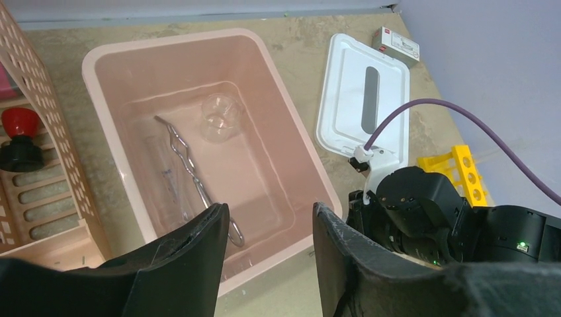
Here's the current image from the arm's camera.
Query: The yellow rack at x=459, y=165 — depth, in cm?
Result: Looks like 53.5 centimetres.
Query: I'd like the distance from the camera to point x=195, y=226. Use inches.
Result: It's about 4.2 inches away.
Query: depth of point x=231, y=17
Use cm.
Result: Maybe 55.6 centimetres.
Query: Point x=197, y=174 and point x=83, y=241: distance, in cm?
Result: Around 16.7 centimetres.
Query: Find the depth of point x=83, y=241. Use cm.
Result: 36.1 centimetres.
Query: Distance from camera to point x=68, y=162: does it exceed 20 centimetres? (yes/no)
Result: Yes.
